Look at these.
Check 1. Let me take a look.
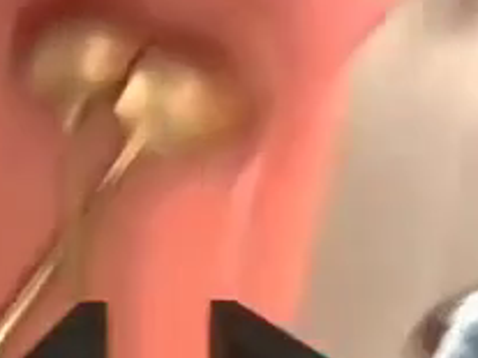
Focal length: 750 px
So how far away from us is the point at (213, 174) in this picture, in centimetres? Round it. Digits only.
22

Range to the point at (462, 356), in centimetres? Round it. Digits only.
23

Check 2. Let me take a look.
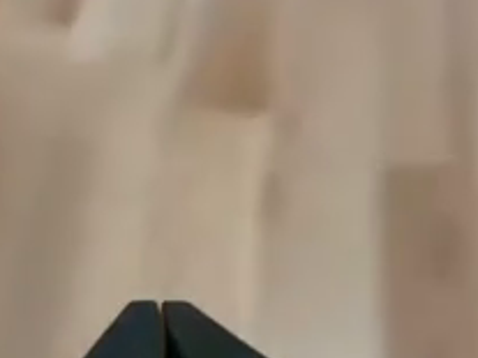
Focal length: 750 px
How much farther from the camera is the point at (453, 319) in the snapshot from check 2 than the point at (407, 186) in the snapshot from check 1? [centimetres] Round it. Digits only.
4

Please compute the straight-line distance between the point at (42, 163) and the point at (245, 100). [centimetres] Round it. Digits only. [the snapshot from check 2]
9

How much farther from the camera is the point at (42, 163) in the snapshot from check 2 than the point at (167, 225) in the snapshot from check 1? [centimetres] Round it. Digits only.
8

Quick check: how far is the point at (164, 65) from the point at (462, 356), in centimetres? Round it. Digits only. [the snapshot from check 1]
12

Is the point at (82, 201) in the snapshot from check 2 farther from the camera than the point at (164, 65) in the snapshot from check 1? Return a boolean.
True

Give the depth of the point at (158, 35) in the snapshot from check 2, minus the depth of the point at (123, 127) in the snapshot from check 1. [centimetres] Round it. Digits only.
13

